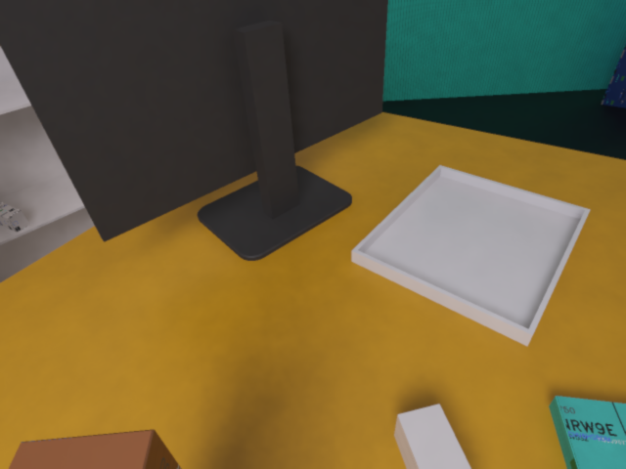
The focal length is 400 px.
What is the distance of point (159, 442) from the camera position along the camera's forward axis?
0.601 feet

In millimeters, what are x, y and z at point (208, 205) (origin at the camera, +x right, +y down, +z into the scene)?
(-174, -48, 668)

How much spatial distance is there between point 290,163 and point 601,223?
46.8cm

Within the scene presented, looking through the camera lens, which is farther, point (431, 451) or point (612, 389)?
point (612, 389)

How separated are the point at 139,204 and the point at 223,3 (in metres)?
0.26

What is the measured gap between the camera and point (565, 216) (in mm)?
603

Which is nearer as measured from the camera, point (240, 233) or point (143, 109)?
point (143, 109)

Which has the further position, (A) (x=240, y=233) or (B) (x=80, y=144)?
(A) (x=240, y=233)

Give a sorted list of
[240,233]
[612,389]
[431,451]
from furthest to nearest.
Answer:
[240,233]
[612,389]
[431,451]

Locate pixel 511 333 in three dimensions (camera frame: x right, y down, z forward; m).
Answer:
(0.221, 0.111, 0.445)

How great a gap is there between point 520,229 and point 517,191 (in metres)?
0.08

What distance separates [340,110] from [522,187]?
332mm

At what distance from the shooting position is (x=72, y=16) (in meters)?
0.37

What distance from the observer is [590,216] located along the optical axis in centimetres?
60.4

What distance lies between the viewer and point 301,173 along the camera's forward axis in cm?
73.0

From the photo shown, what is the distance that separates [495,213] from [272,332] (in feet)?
1.28

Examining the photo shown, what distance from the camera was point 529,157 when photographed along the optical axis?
2.440 ft

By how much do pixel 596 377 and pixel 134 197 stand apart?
0.55 m

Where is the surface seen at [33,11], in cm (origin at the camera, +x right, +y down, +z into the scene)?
(-24.3, -19.4, 34.7)

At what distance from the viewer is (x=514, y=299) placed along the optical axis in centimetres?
48.7

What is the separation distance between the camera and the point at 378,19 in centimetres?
61.8

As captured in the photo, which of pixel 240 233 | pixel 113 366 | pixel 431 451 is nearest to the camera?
pixel 431 451

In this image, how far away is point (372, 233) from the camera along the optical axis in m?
0.57
